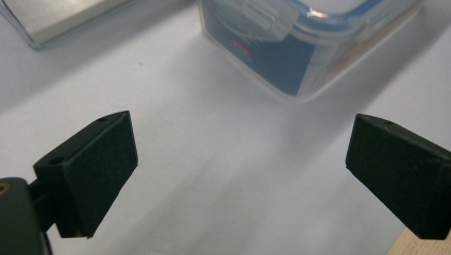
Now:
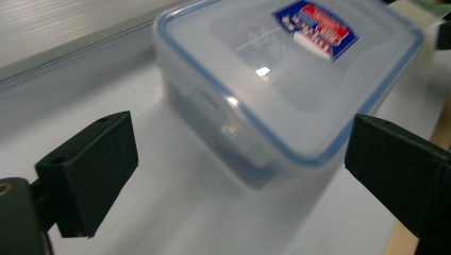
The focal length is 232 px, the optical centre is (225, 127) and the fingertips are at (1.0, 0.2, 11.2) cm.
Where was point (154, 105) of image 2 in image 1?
[195, 36]
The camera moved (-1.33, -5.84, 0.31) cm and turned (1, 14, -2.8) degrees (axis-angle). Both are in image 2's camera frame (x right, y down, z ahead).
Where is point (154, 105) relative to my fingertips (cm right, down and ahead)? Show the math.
In image 1: (195, 36)
Lens distortion: small
Corrected for the turn = (195, 36) rotated by (-1, -14, 2.8) degrees = (139, 32)
Shift in y = 32 − 105 = -73 px
Pixels from centre = 32 − 127 = -95 px
Depth = (focal length × move down − pixels from centre × move ahead) / shift = (232 × (-5.84) − (-95) × 0.31) / (-73) = (-1354.88 − (-29.45)) / (-73) = -1325.43 / (-73) = 18.2 cm
Right of the camera = (x − centre x) × depth / focal length = (154 − 225) × 18.2 / 232 = -5.6 cm
Down from the camera = (y − centre y) × depth / focal length = (105 − 127) × 18.2 / 232 = -1.7 cm
From the fingertips = (right, down, depth) − fingertips = (-5.6, -1.7, 18.2) − (1.0, 0.2, 11.2) = (-6.6, -1.9, 7.0) cm
Between the fingers? no
